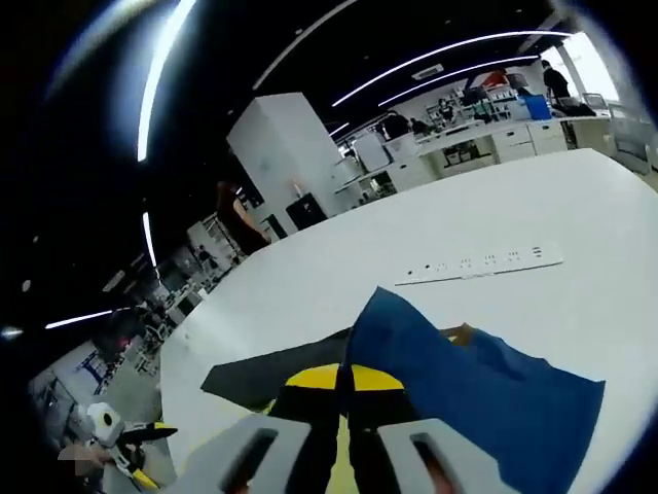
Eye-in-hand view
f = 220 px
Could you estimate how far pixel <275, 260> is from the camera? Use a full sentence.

The z-distance from the camera to pixel <275, 260> is 102.0 cm.

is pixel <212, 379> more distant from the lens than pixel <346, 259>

nope

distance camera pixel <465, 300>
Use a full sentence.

The distance from the camera to pixel <465, 300> is 25.5 cm.

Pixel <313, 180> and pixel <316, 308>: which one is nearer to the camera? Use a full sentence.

Of pixel <313, 180> and pixel <316, 308>, nearest the camera position is pixel <316, 308>.

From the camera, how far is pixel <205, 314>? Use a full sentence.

Pixel <205, 314> lies at roughly 92.2 cm from the camera.

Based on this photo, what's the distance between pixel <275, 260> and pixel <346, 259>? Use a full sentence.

From pixel <275, 260> to pixel <346, 259> it is 55.4 cm.

